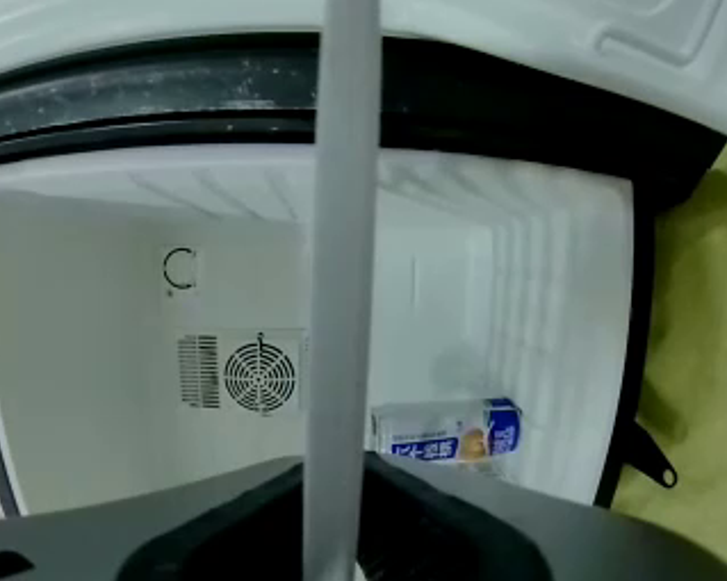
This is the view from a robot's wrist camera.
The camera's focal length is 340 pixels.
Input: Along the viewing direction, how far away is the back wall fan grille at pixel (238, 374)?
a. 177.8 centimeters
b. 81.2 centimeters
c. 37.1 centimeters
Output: c. 37.1 centimeters
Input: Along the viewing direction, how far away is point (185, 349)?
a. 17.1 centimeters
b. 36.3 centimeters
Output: b. 36.3 centimeters
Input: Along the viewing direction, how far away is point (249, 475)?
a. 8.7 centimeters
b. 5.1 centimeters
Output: a. 8.7 centimeters
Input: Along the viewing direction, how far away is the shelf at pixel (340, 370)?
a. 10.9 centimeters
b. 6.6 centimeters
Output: b. 6.6 centimeters
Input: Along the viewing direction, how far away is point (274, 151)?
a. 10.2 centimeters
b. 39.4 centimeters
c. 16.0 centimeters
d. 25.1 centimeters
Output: c. 16.0 centimeters
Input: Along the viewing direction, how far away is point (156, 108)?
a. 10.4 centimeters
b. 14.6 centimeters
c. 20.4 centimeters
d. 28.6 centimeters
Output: a. 10.4 centimeters
